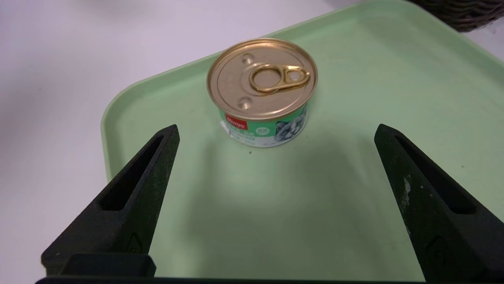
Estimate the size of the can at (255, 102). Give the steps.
Real size ≈ 7.1 cm
Edges: (245, 143), (272, 38)
Size in pixels = √((272 − 245)² + (143 − 38)²) = 108 px
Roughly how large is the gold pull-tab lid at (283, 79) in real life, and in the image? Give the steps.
Real size ≈ 3.6 cm
Edges: (249, 79), (309, 79)
Size in pixels = 309 − 249 = 60 px
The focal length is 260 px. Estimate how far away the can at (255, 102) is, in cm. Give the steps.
Depth = focal length × real size / size in pixels = 260 × 7.1 / 108 = 17.1 cm
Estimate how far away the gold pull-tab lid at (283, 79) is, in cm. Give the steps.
Depth = focal length × real size / size in pixels = 260 × 3.6 / 60 = 15.6 cm
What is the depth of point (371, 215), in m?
0.140
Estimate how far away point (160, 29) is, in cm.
25.5
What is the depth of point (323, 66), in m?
0.203
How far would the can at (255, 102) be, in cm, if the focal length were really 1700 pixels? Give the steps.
Depth = focal length × real size / size in pixels = 1700 × 7.1 / 108 = 111.8 cm
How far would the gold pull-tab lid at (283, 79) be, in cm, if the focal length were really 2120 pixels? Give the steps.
Depth = focal length × real size / size in pixels = 2120 × 3.6 / 60 = 127.2 cm
